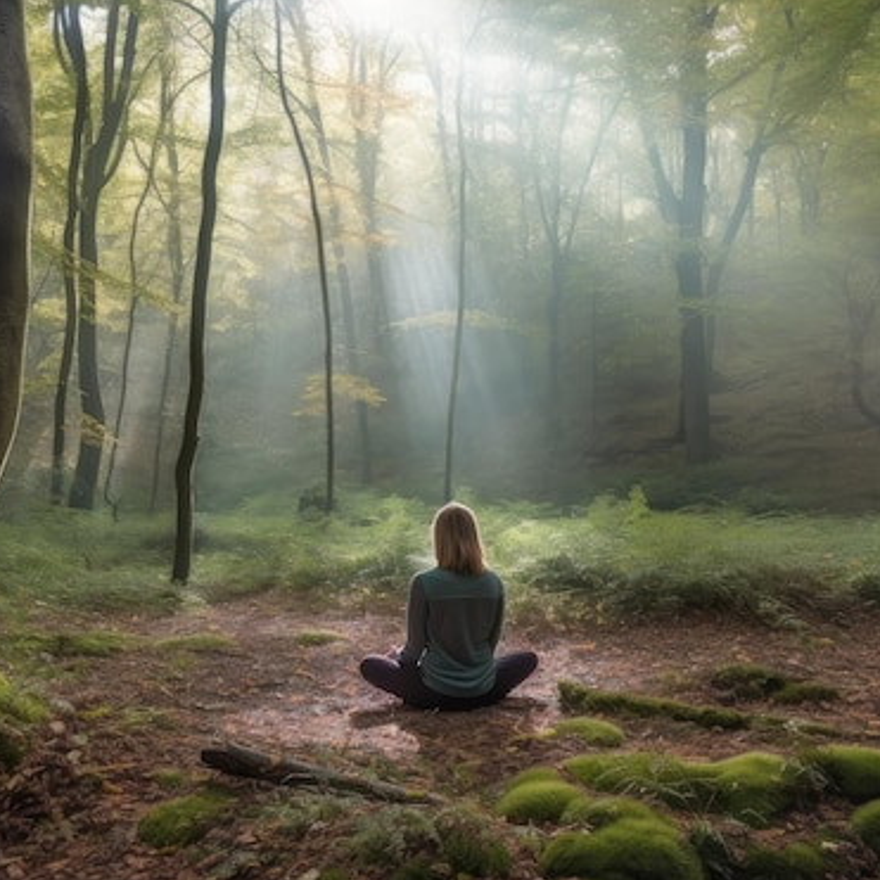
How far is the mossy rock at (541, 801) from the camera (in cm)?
328.3
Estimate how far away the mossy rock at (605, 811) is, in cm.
307.8
